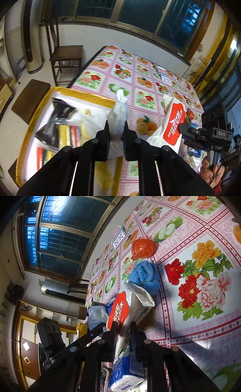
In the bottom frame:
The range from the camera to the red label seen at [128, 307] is 10.4 centimeters.
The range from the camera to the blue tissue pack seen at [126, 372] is 7.3 centimeters.
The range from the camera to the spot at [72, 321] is 199.6 centimeters.
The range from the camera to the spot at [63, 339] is 174.8 centimeters.
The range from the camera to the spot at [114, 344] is 8.1 centimeters.
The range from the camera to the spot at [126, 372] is 7.4 centimeters.
